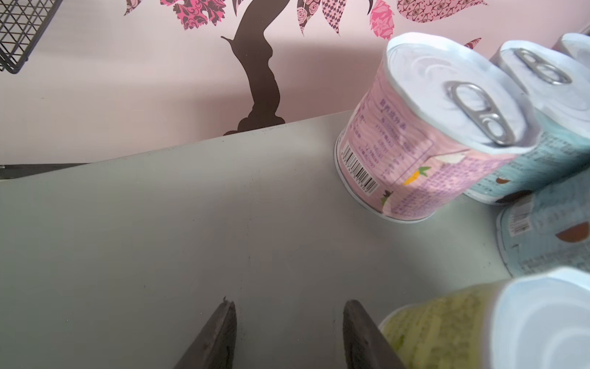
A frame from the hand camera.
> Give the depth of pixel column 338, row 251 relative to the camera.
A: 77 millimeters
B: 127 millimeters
B: 127 millimeters
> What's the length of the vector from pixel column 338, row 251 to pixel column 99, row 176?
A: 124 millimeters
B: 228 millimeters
A: 124 millimeters
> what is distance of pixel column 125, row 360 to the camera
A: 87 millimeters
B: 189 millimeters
A: 87 millimeters
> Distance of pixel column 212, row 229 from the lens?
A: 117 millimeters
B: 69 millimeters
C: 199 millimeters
A: 117 millimeters
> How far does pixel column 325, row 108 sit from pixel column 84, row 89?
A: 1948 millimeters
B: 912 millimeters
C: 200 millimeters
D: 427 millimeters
D: 427 millimeters
